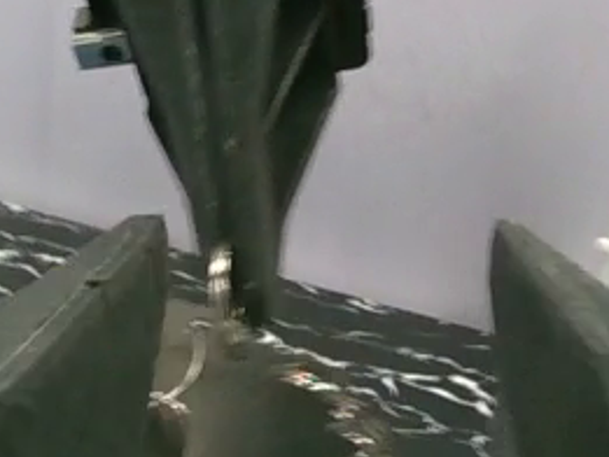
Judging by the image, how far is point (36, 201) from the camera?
948mm

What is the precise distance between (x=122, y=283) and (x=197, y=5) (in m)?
0.084

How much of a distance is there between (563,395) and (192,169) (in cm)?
10.3

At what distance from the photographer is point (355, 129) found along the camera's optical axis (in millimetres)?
829

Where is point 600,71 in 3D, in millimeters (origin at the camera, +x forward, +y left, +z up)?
(757, -252, 133)

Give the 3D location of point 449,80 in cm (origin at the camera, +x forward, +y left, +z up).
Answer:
(79.2, -12.7, 13.0)

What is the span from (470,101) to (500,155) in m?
0.055

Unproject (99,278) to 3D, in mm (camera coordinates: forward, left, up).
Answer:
(114, 25, -6)

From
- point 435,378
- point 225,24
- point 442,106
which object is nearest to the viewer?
point 225,24

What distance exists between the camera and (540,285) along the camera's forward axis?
113mm

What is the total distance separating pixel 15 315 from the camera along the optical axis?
0.333ft

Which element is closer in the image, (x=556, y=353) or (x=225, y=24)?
(x=556, y=353)

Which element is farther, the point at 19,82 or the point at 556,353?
the point at 19,82

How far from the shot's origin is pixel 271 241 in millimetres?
191

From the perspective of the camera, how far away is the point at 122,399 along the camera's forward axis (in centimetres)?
12.2

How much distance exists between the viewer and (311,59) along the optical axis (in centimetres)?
22.3

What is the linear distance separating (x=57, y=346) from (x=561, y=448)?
56 mm

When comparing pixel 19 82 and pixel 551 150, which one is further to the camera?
pixel 19 82

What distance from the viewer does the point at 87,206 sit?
36.63 inches

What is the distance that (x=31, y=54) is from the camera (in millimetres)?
894

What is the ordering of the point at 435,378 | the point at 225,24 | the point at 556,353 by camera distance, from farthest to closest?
the point at 435,378 > the point at 225,24 > the point at 556,353

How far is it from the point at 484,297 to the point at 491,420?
17.3 centimetres

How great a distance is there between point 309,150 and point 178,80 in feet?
0.155
